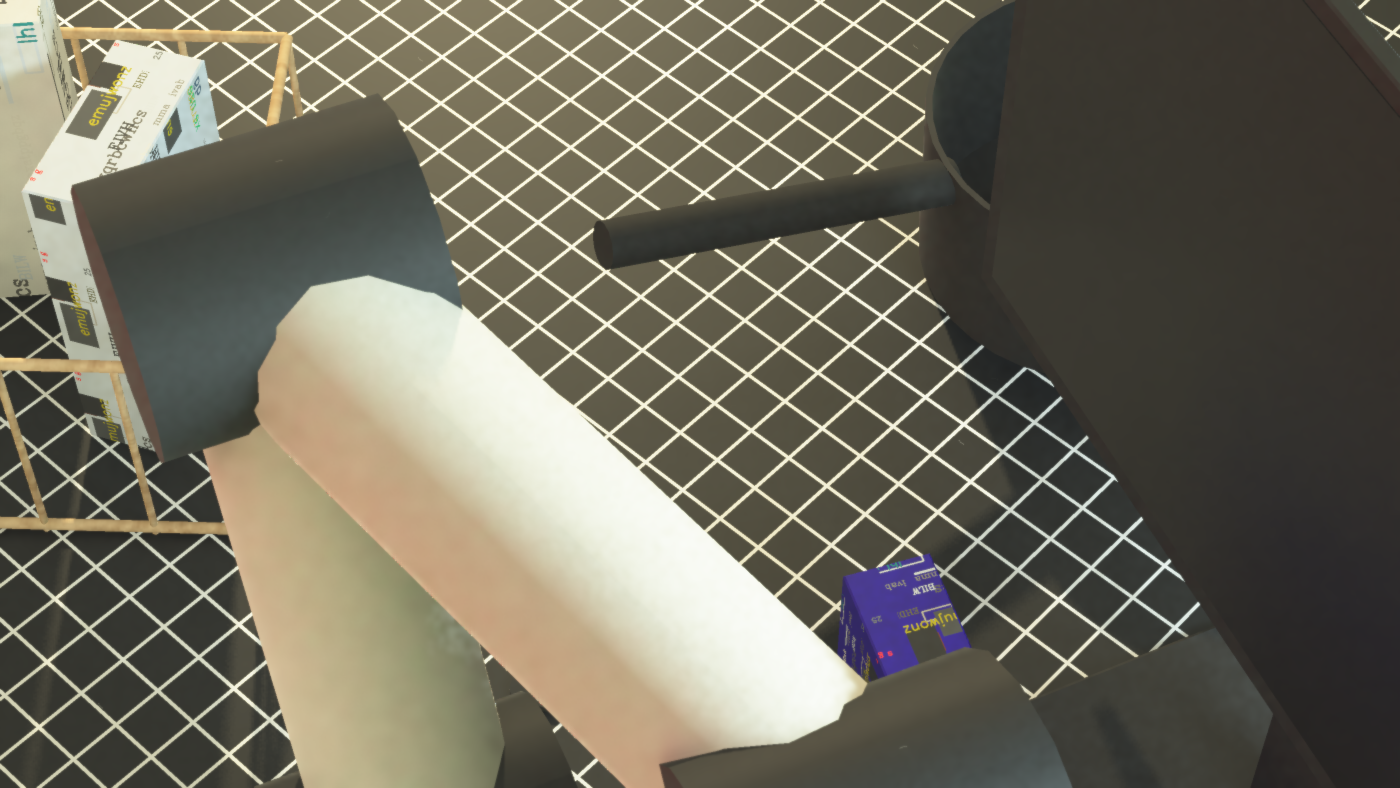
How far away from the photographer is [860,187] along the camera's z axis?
4.083ft

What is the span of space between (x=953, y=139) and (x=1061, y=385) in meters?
0.23

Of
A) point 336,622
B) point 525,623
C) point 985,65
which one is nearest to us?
point 525,623

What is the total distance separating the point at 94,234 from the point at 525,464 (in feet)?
0.49

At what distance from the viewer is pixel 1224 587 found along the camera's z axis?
1.08m

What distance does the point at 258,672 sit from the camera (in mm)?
1210

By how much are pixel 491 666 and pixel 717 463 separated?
0.481ft

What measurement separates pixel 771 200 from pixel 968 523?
0.561 feet

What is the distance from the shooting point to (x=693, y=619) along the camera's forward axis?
813 millimetres

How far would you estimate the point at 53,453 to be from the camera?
128.2 centimetres

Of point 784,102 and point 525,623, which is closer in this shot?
point 525,623

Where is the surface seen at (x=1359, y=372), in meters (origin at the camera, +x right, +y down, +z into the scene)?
(0.217, -0.007, 0.922)

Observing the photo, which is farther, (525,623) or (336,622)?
(336,622)

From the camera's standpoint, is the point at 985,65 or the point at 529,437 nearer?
the point at 529,437

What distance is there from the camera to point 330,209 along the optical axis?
86.1cm

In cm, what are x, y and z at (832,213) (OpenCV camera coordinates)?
(5.9, -8.0, 123.9)

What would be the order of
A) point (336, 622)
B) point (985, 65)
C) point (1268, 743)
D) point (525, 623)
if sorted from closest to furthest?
point (525, 623) → point (336, 622) → point (1268, 743) → point (985, 65)

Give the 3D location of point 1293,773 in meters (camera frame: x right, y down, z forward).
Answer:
(0.233, 0.149, 1.103)

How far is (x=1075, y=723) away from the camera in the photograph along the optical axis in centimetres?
118.3

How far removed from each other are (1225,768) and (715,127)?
0.43 metres

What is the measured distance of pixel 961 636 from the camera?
112.0 centimetres

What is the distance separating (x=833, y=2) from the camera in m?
1.46

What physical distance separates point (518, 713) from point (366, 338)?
0.624 feet
